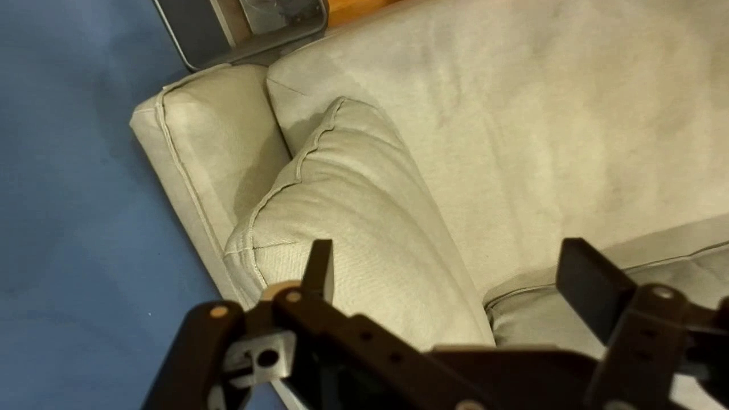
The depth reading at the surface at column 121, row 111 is 531 mm.
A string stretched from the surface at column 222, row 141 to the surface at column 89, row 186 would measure 151 mm.
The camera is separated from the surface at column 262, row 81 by 671 mm.
